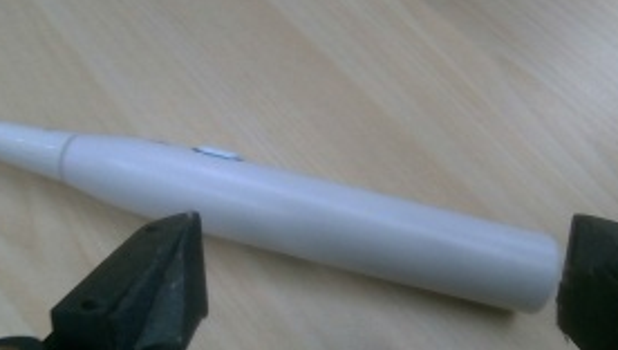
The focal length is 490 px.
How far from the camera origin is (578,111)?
0.682 feet

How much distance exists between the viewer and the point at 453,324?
15.4 centimetres

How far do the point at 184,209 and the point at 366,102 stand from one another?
3.49 inches

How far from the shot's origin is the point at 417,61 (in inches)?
8.39

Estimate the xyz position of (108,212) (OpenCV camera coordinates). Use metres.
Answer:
(-0.066, 0.012, 0.164)

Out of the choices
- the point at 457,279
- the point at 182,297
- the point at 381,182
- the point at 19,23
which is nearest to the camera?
the point at 182,297

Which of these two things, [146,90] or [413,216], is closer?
[413,216]

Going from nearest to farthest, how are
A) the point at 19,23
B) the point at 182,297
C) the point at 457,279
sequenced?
the point at 182,297, the point at 457,279, the point at 19,23

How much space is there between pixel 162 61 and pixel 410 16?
0.113 metres

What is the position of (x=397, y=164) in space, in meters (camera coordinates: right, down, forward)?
(0.034, -0.004, 0.184)

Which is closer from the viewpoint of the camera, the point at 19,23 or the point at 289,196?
the point at 289,196

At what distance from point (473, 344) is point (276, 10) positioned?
0.160 meters

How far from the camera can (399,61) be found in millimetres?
212

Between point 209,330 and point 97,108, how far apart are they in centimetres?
9.4

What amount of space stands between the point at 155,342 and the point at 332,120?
0.431ft

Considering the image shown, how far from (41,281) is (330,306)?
0.089m

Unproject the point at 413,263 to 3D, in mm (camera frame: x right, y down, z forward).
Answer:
(31, 26, 142)

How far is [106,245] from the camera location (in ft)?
0.518

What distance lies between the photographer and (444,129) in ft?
0.642

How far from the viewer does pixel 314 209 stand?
0.143 m

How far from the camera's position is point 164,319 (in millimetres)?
77

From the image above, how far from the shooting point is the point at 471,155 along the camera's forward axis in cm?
19.0

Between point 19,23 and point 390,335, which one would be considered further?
point 19,23
